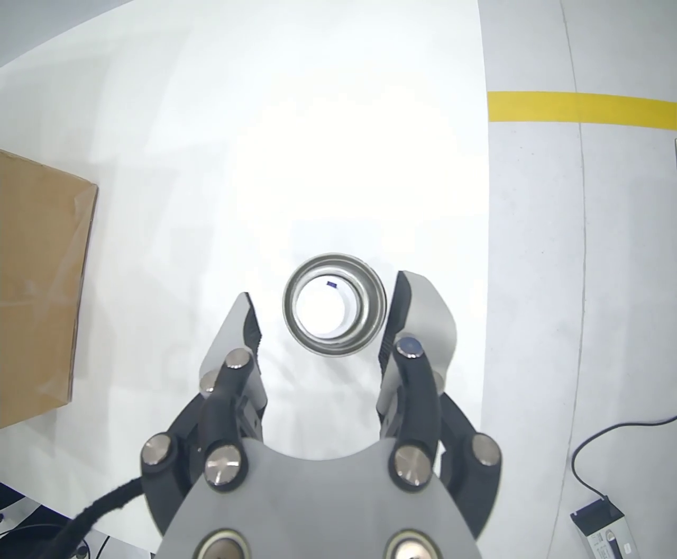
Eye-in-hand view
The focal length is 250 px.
(1) the spot at pixel x=57, y=301 further from lens than the spot at pixel x=554, y=544
Answer yes or no.
Solution: no
(2) What's the z-distance of the spot at pixel x=66, y=456 from the camera? In centimetres, please. Reply in plain English.
Solution: Maybe 25.2 cm.
(3) Let me know the depth of the spot at pixel x=285, y=105. In centimetres, please. Reply in plain English.
Solution: Close to 20.2 cm.
